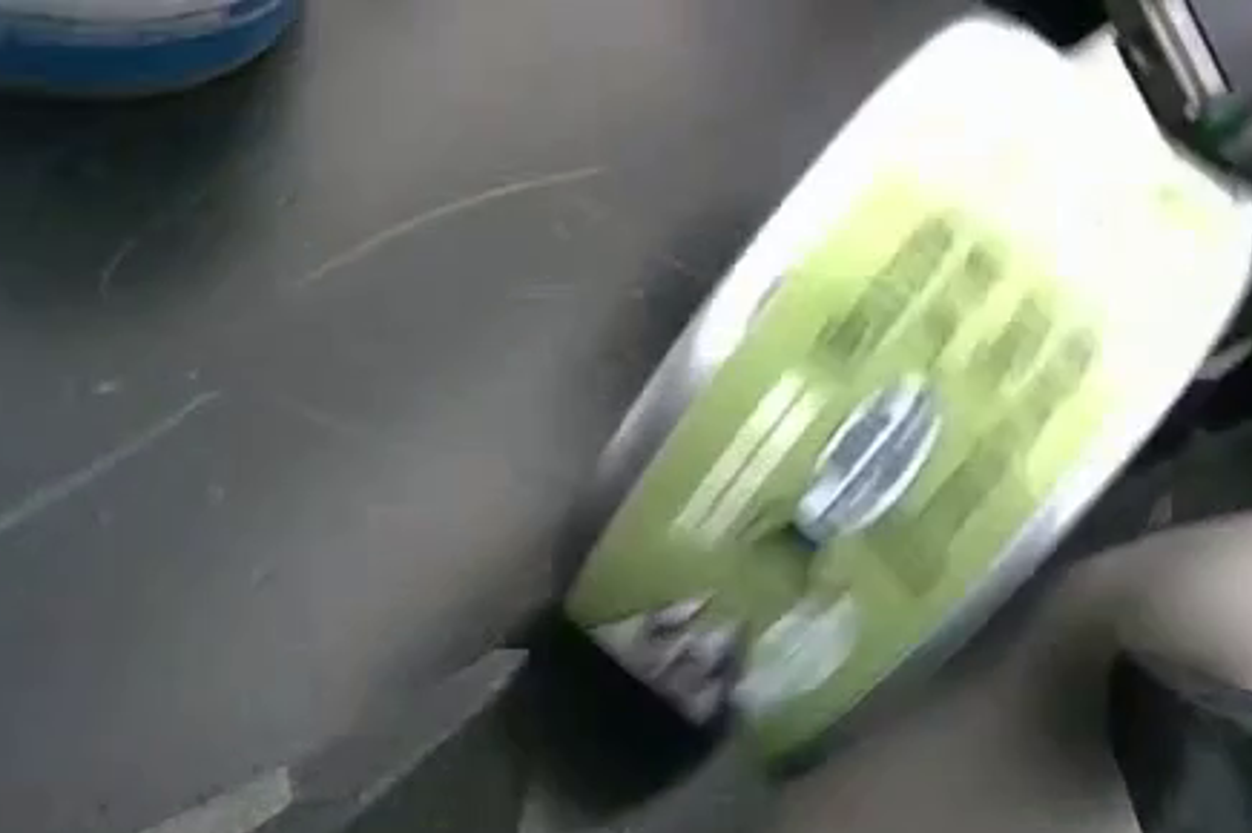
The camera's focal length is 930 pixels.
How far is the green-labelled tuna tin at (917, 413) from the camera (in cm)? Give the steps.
Real size ≈ 4.4 cm
Edges: (736, 264), (1064, 534)
Apparent size = √((1064 − 736)² + (534 − 264)²) = 425 px
Depth = focal length × real size ÷ apparent size = 930 × 4.4 ÷ 425 = 9.6 cm
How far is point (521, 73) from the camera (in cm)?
16.5
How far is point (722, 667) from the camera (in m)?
0.106
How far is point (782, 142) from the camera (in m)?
0.198
